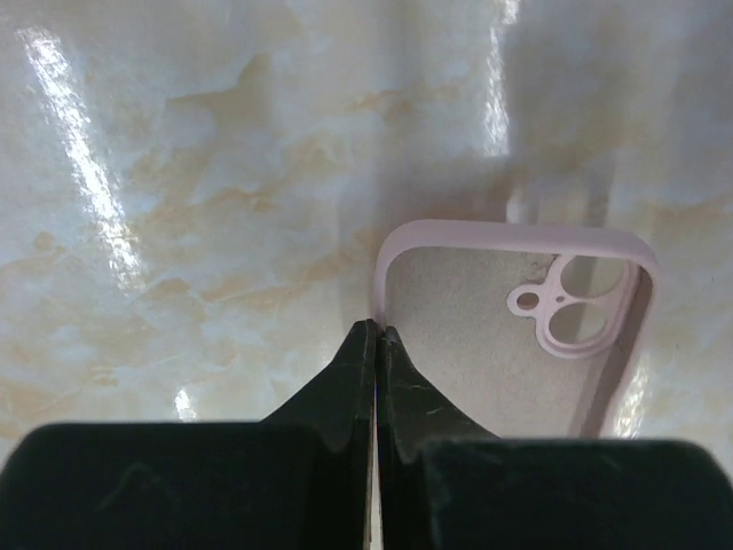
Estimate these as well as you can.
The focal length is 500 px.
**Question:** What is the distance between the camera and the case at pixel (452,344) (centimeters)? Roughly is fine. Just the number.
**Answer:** 18

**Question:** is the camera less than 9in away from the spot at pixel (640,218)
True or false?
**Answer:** true

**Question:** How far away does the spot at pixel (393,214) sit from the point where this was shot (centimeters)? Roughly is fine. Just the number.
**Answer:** 15

